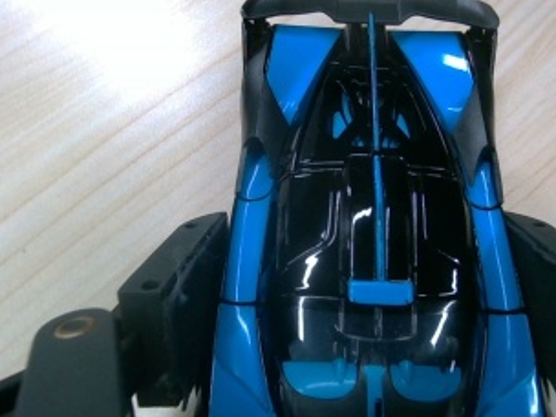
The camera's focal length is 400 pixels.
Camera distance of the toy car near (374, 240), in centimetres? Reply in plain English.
The toy car near (374, 240) is at a depth of 7.3 centimetres.

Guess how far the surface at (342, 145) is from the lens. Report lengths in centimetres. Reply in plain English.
The surface at (342, 145) sits 8.3 centimetres from the camera.

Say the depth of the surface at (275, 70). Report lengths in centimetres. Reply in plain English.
From where the picture was taken, the surface at (275, 70) is about 9.5 centimetres away.

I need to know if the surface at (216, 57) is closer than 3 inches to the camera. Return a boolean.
false

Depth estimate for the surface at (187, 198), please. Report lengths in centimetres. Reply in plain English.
Looking through the camera, the surface at (187, 198) is about 12.2 centimetres away.

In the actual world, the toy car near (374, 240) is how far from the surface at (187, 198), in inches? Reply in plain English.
The distance from the toy car near (374, 240) to the surface at (187, 198) is 2.6 inches.

